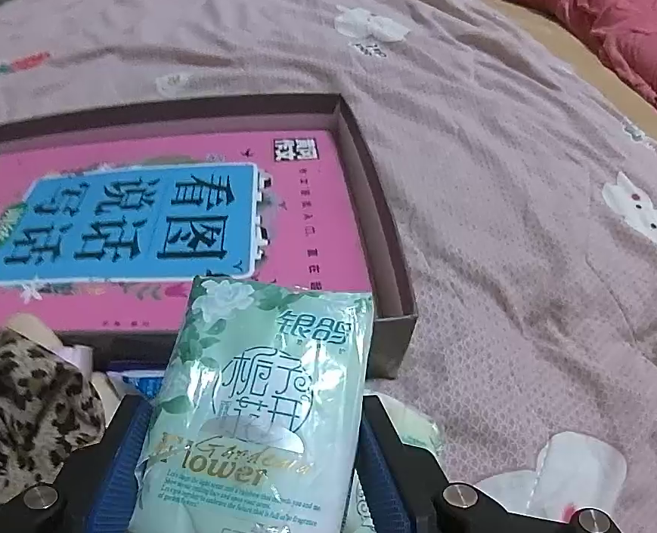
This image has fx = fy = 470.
Depth reading at point <404, 318>?
A) 179 millimeters B) 105 millimeters
A
Depth reading at point <542, 17>?
A) 451 millimeters B) 765 millimeters
B
Depth reading at point <354, 346>?
A) 118 millimeters B) 232 millimeters
A
Depth reading at point <347, 452>?
A) 38 millimeters B) 63 millimeters C) 103 millimeters
C
Depth reading at point <68, 284>?
A) 221 millimeters B) 140 millimeters
A
